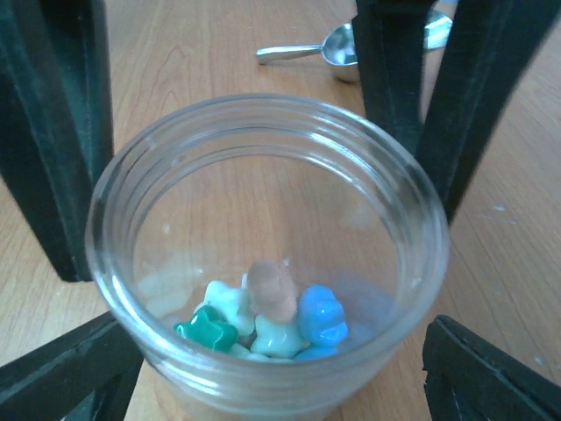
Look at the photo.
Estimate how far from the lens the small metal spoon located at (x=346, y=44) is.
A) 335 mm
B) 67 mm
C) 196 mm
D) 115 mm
A) 335 mm
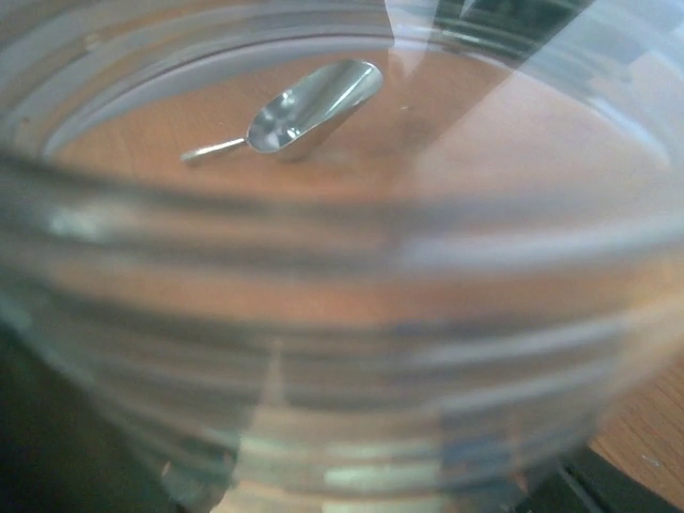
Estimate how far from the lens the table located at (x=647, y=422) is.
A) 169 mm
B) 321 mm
A) 169 mm
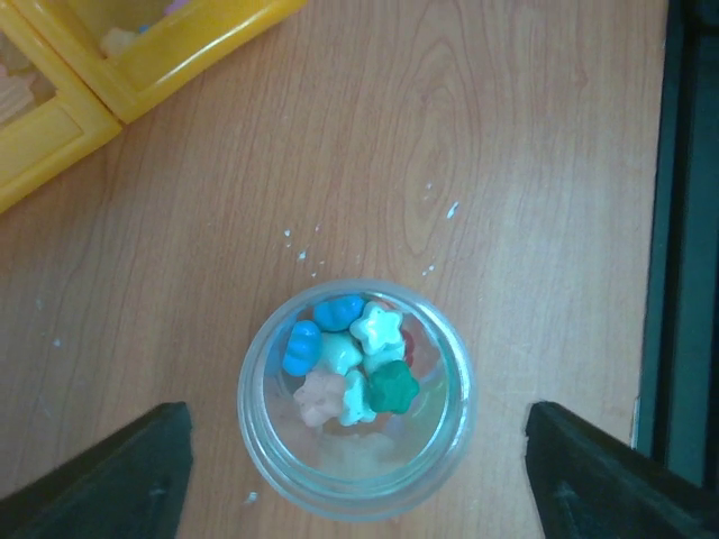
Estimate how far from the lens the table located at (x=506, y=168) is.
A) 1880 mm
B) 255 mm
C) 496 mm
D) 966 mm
B) 255 mm
